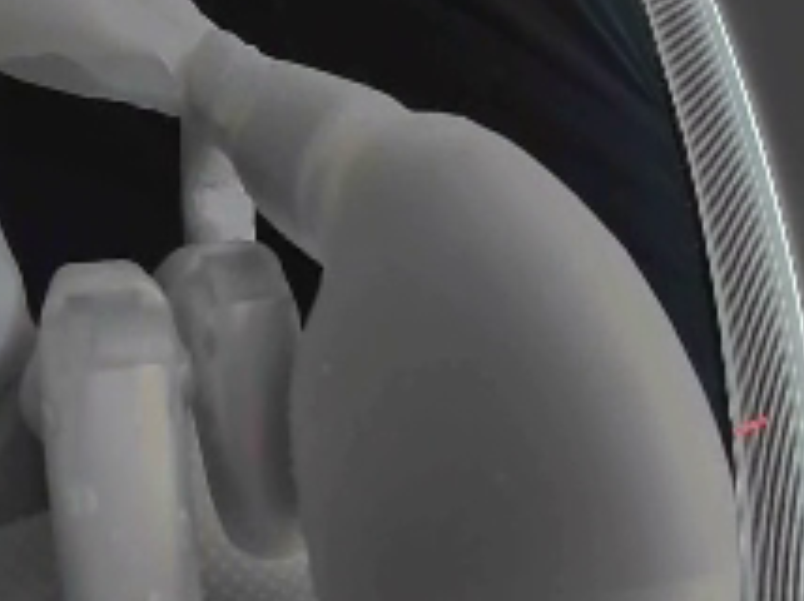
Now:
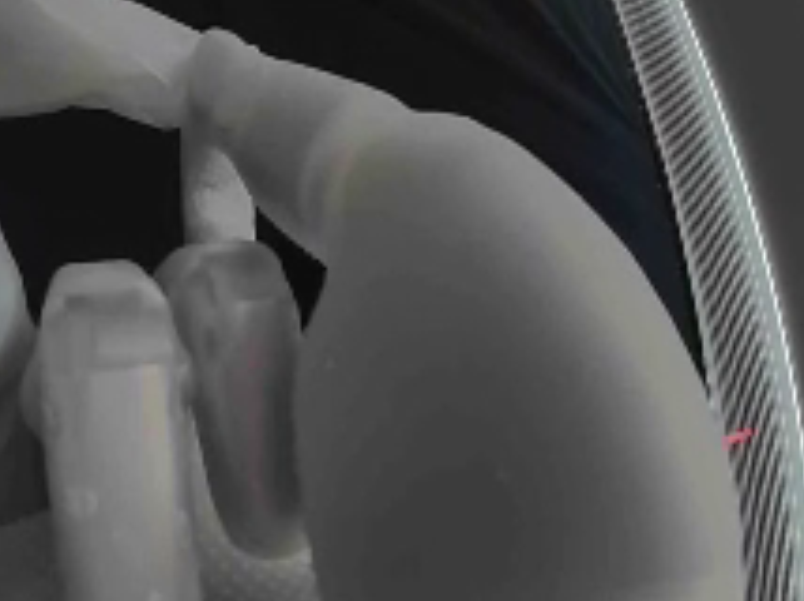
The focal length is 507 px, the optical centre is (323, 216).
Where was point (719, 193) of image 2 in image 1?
[741, 177]
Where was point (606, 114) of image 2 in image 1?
[627, 90]
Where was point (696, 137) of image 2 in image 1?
[719, 118]
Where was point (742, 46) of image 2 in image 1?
[765, 27]
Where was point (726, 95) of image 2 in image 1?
[749, 76]
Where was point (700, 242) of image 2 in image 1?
[719, 224]
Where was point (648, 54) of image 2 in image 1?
[669, 31]
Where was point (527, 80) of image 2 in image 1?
[549, 53]
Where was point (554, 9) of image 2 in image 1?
out of view
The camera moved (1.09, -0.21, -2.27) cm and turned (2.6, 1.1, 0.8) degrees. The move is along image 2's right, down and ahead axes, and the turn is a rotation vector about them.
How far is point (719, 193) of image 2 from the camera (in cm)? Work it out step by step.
In image 1: (741, 177)
Lens distortion: too large to triangulate
Depth by eye ≈ 107.9 cm
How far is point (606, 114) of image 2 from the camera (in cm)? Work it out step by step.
In image 1: (627, 90)
Lens distortion: too large to triangulate
Depth by eye ≈ 120.0 cm
